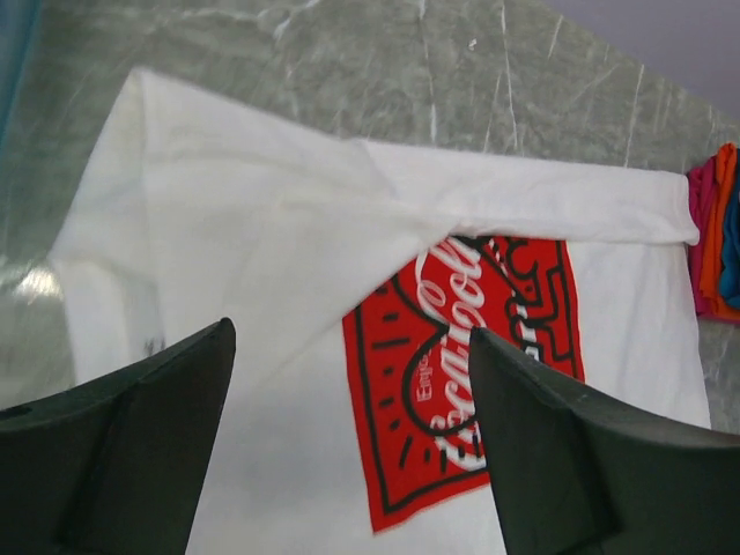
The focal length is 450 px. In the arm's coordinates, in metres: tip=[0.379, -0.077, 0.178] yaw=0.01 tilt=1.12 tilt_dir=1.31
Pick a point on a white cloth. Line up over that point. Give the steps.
White cloth: at (216, 208)
Where the gripper would land: (237, 342)
Error right in the image ≈ -0.019 m
Error up in the image ≈ 0.085 m
Image right, in the arm's axes = (cos(yaw), sin(yaw)) = (cos(0.01), sin(0.01)) = (1.000, 0.010)
Image up, in the arm's axes = (-sin(yaw), cos(yaw)) = (-0.010, 1.000)
Move = error right · image right + error up · image up = -0.019 · (1.000, 0.010) + 0.085 · (-0.010, 1.000) = (-0.020, 0.085) m
Goal = tip + move = (0.379, -0.077) + (-0.020, 0.085) = (0.359, 0.008) m
Length of the move = √((-0.020)² + 0.085²) = 0.087 m
Lined up already (within 0.02 m)? 0.087 ≥ 0.02, so no
